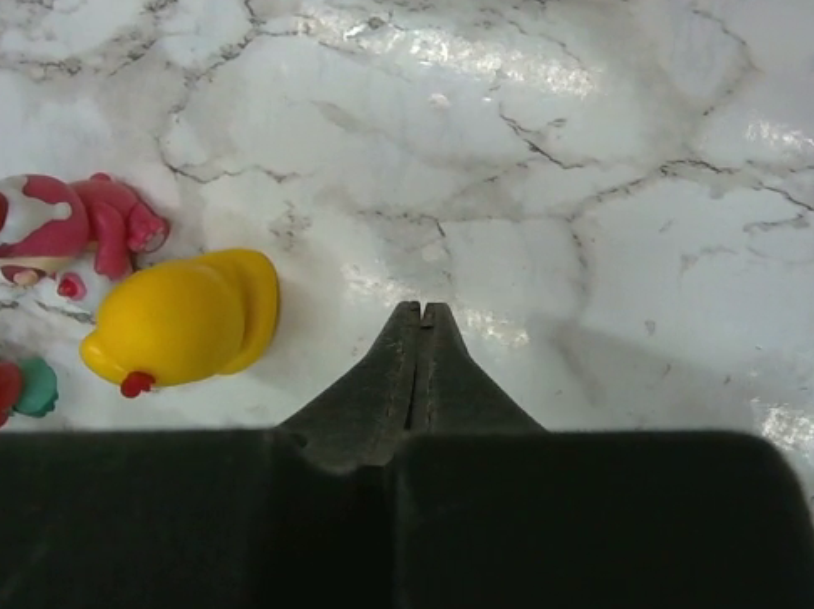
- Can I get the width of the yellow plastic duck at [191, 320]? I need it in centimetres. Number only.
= 3.5
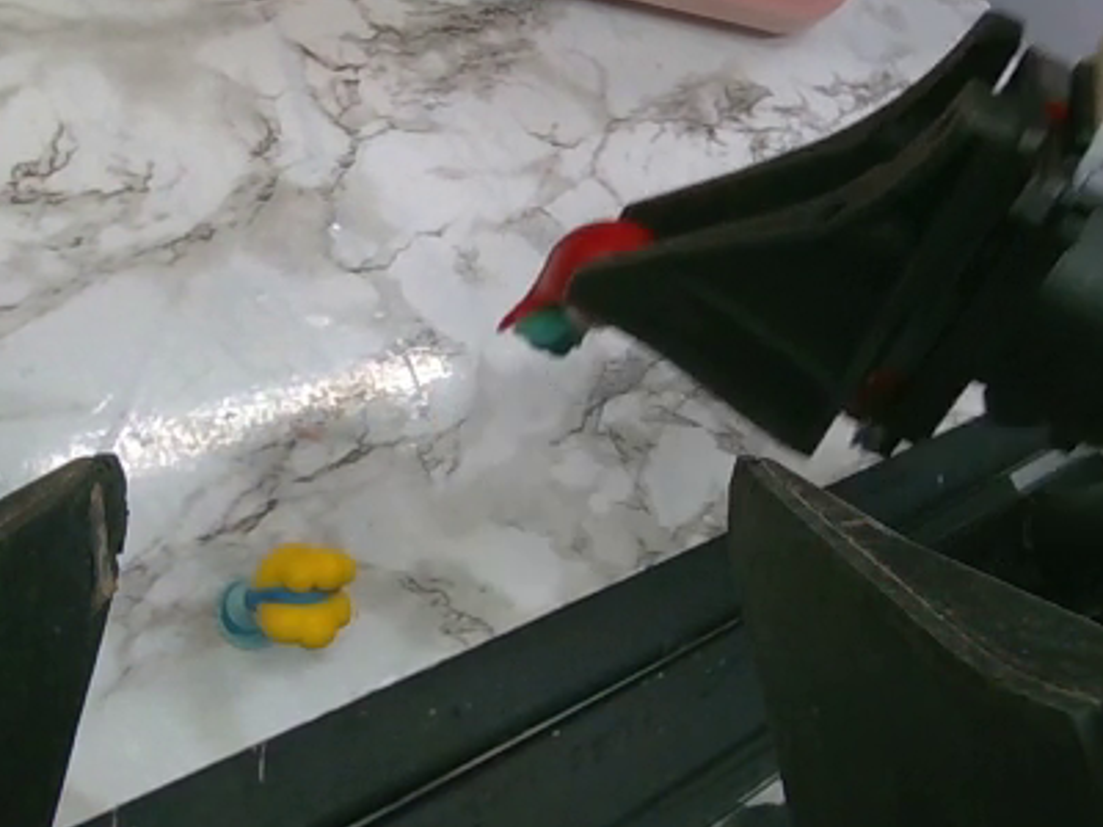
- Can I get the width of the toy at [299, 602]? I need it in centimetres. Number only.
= 2.8
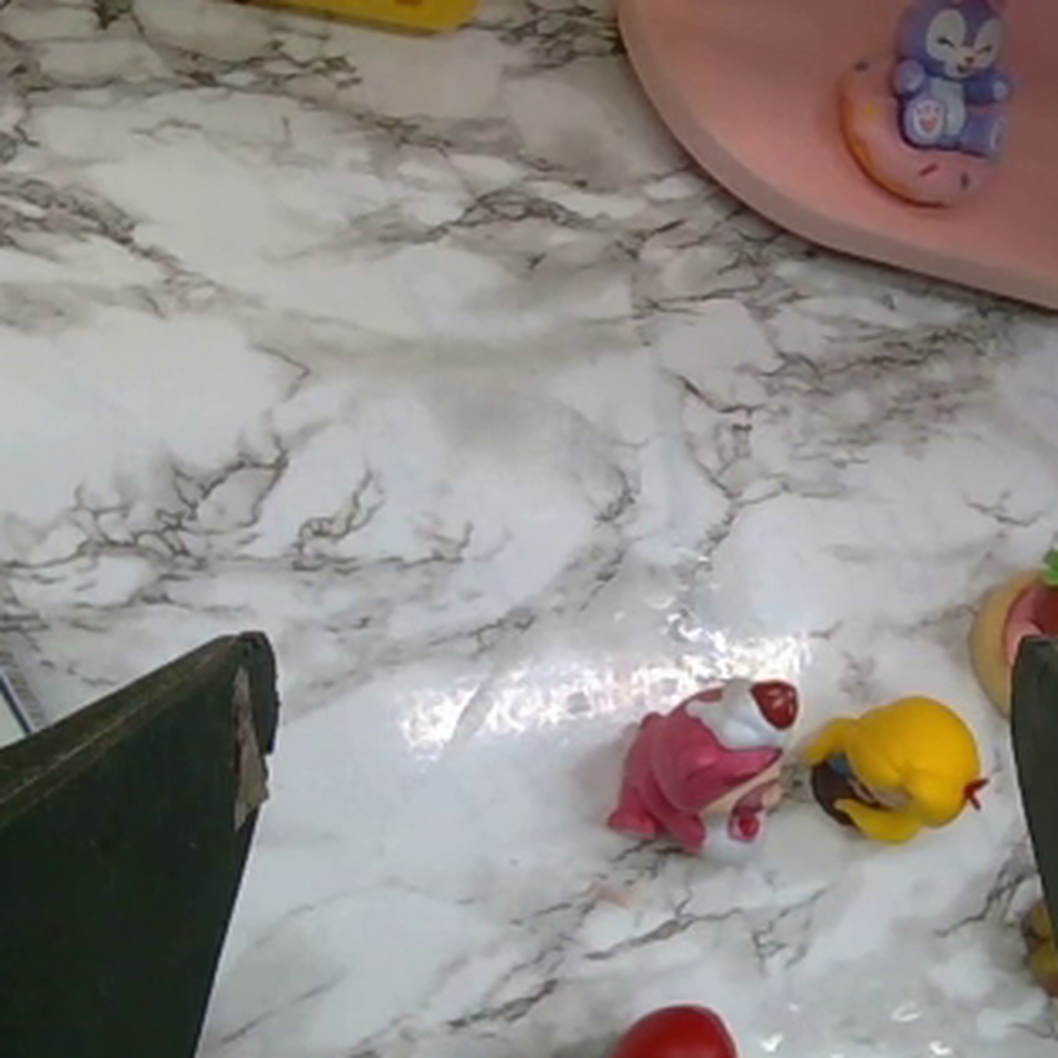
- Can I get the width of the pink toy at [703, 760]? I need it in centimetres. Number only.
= 4.1
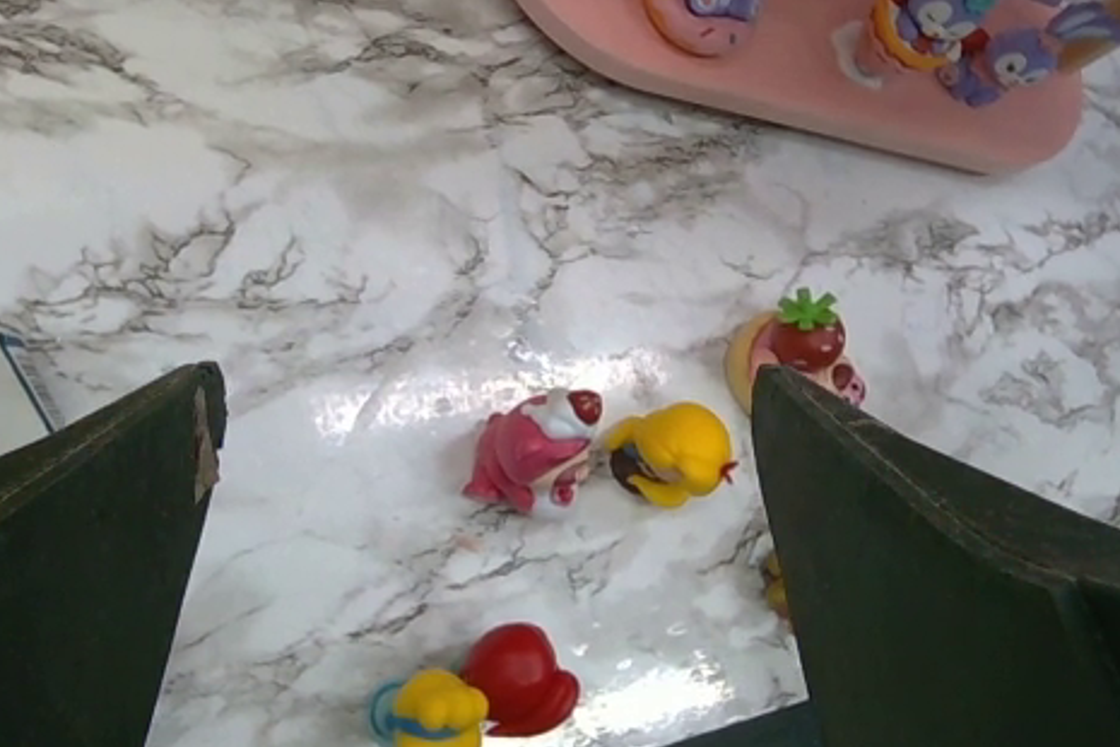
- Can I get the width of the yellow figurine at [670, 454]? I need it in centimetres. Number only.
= 3.6
